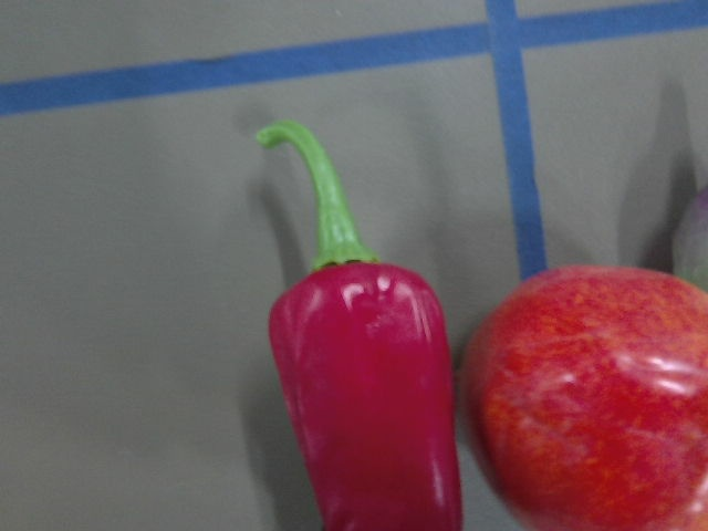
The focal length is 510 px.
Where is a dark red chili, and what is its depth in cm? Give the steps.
Pixel: (360, 340)
Edges: (269, 332), (443, 320)
Size in the image = √((443 - 269)² + (332 - 320)²) = 174 px
Real size ≈ 4.3 cm
Depth = focal length · real size / size in the image = 510 · 4.3 / 174 = 12.6 cm
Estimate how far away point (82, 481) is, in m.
0.17
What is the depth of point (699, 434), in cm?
11.0
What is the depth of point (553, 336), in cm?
12.1
